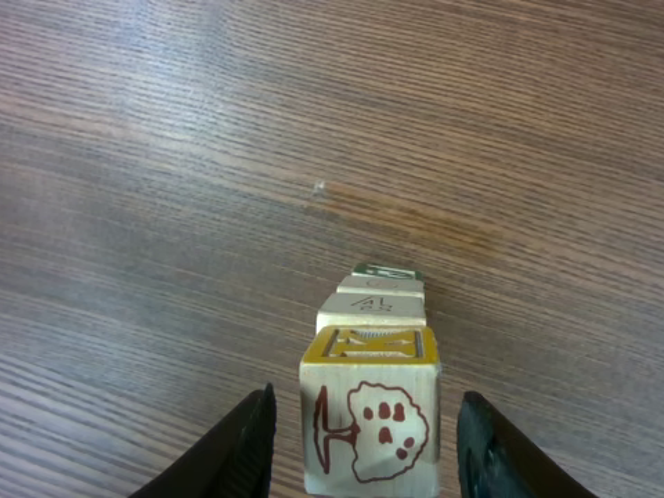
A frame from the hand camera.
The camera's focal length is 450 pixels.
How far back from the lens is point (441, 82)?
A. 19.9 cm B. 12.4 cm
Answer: A. 19.9 cm
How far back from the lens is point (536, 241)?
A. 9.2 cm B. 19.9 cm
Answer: B. 19.9 cm
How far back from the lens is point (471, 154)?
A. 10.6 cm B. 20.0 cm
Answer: B. 20.0 cm
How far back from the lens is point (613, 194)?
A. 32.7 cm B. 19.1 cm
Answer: B. 19.1 cm
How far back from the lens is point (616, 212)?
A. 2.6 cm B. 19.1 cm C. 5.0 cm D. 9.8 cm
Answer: B. 19.1 cm
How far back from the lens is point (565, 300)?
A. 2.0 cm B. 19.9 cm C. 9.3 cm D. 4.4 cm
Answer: B. 19.9 cm
